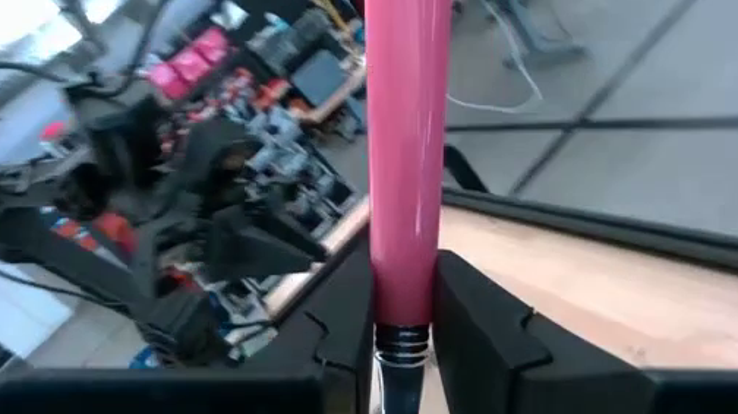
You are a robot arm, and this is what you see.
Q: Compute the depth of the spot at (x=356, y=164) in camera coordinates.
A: 3.58 m.
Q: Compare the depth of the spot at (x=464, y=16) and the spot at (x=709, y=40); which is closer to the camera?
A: The spot at (x=709, y=40).
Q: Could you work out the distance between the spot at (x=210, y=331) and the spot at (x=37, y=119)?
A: 4.80 m.
